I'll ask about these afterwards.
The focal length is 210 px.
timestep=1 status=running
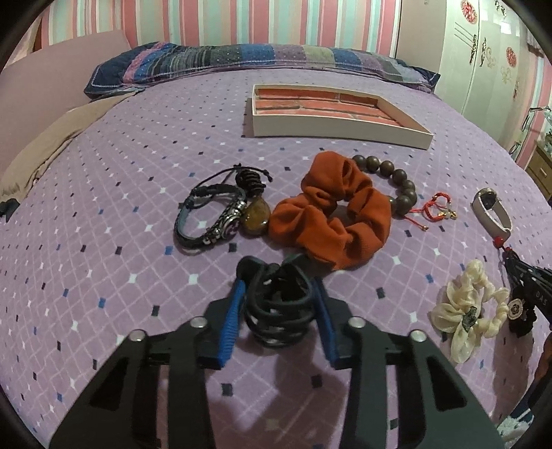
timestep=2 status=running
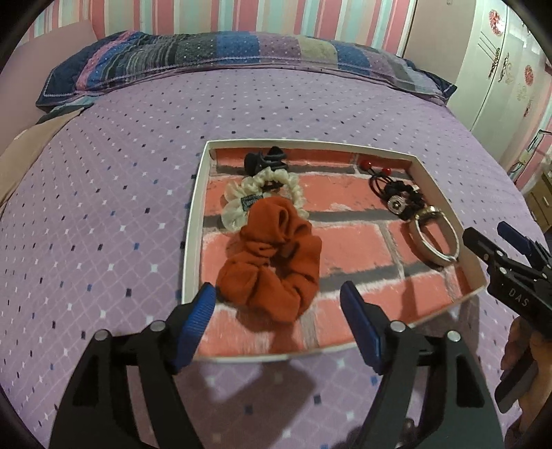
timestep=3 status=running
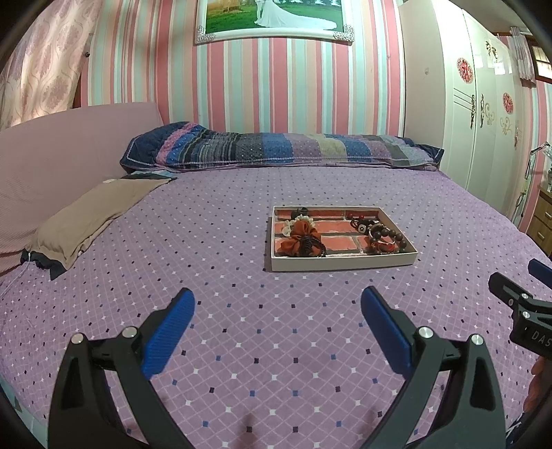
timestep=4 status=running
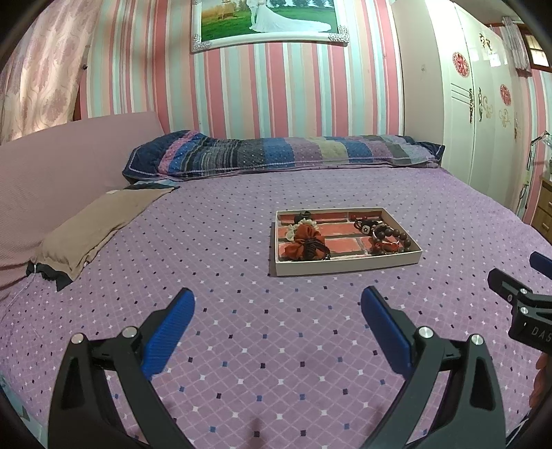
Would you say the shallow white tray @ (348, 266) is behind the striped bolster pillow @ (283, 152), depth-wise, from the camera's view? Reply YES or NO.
NO.
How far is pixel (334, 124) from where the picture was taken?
Roughly 1.642 m.
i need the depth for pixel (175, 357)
Roughly 0.248 m.
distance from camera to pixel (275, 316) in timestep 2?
Roughly 0.126 m.
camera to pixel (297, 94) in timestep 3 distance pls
Roughly 1.521 m.
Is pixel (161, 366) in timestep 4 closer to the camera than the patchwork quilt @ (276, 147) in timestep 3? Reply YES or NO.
YES.
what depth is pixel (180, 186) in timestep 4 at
Roughly 1.048 m.
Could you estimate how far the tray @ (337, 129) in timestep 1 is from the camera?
Roughly 0.287 m.
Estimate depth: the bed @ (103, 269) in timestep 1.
Roughly 0.136 m.
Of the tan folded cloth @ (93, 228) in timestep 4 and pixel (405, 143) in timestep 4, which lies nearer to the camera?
The tan folded cloth @ (93, 228) in timestep 4.
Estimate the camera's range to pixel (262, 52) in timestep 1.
Roughly 0.803 m.
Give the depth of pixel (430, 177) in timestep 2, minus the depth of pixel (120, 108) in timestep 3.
-0.762 m.
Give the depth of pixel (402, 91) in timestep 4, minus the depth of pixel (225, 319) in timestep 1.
1.359 m.
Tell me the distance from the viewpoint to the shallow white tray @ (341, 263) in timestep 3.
Roughly 0.406 m.
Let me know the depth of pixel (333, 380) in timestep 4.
Roughly 0.215 m.
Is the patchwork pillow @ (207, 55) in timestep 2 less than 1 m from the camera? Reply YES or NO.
YES.
